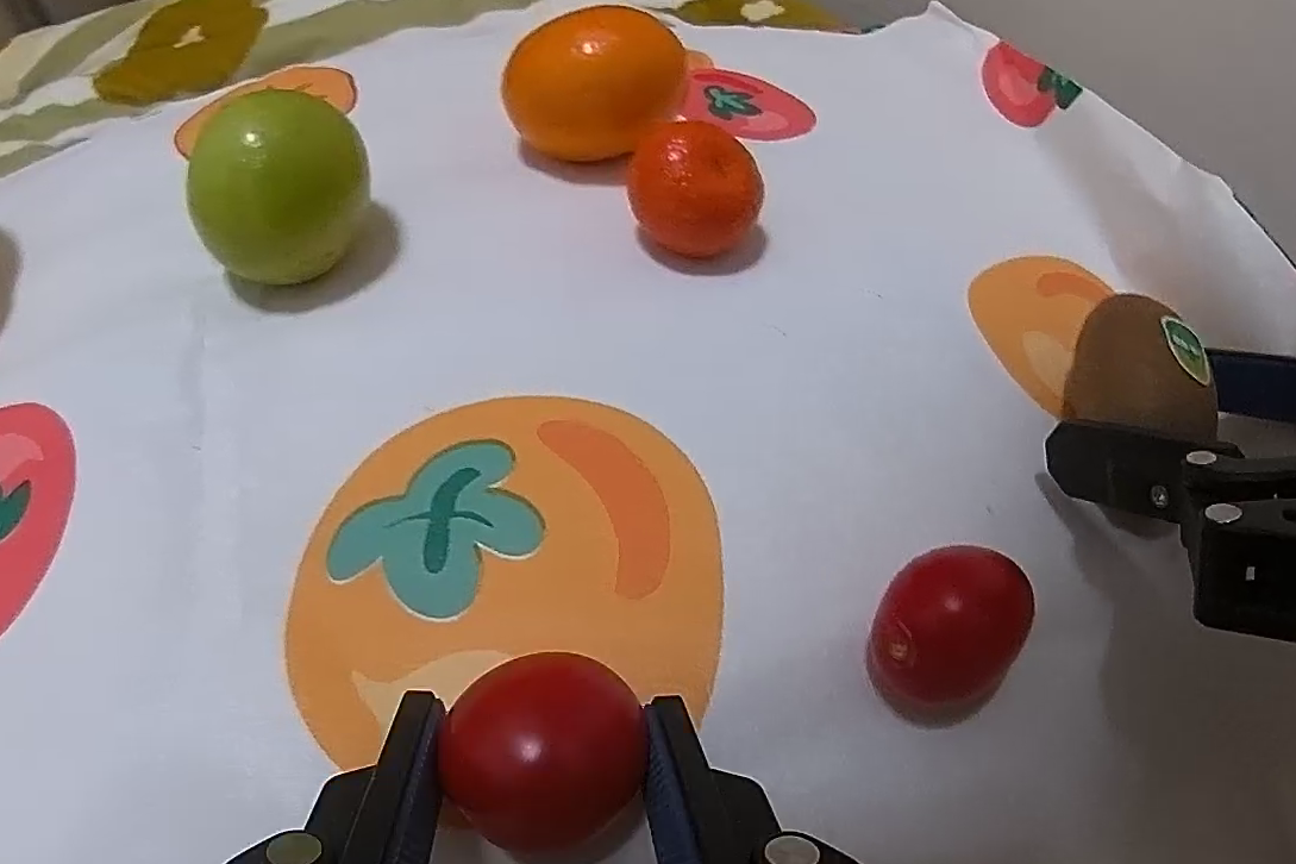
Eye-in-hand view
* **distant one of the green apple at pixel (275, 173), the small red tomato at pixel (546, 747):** the green apple
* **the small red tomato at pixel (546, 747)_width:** 3.2 cm
